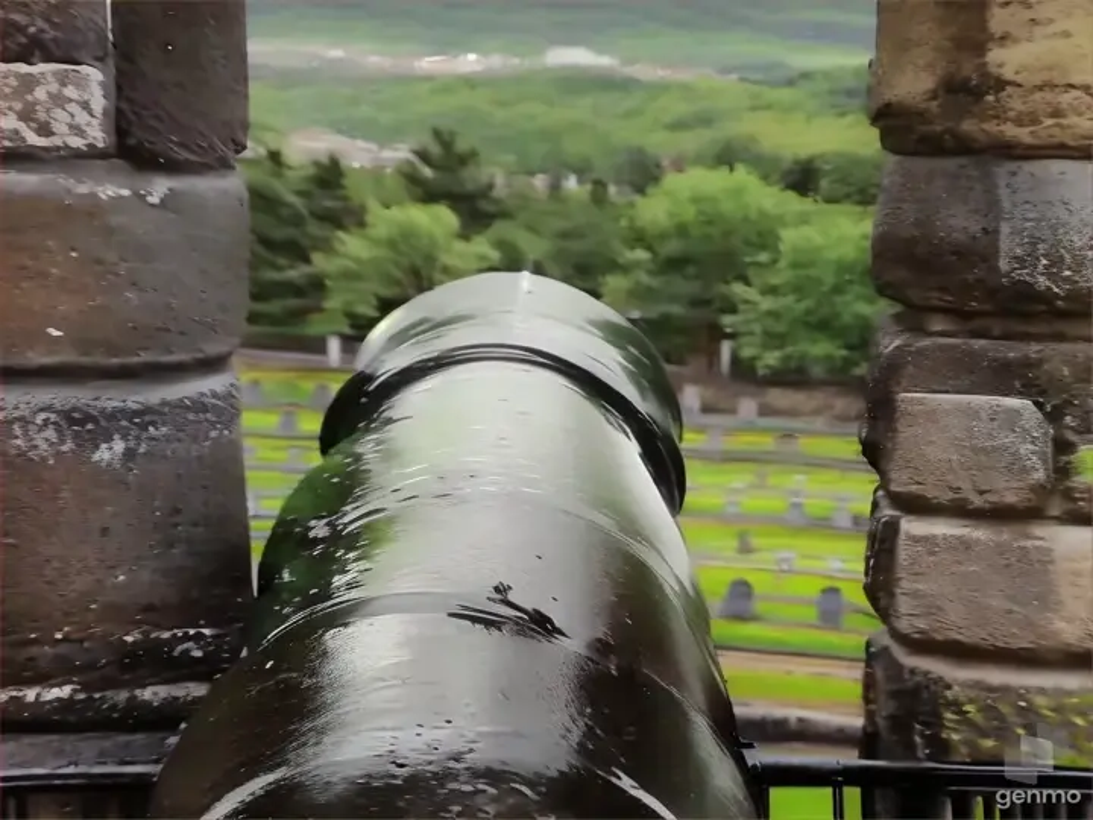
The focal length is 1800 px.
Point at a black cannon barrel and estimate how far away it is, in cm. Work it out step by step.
Location: (477, 592)
Edges: (368, 816), (614, 315)
Size in pixels = √((614 − 368)² + (816 − 315)²) = 558 px
True size ≈ 67.8 cm
Depth = focal length × true size / size in pixels = 1800 × 67.8 / 558 = 218.7 cm
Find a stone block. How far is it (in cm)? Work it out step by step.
Location: (984, 586)
Edges: (869, 565), (1090, 605)
Size in pixels = √((1090 − 869)² + (605 − 565)²) = 225 px
True size ≈ 36.4 cm
Depth = focal length × true size / size in pixels = 1800 × 36.4 / 225 = 291.2 cm
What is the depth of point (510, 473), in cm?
239.0
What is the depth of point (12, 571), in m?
2.682
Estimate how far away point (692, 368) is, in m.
3.885
